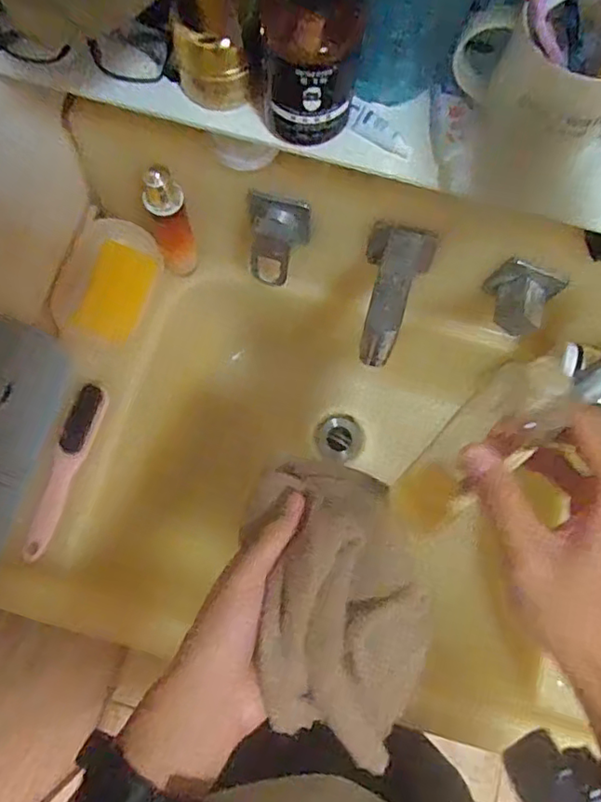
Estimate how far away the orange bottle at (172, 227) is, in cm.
59.6
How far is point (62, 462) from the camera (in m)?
0.609
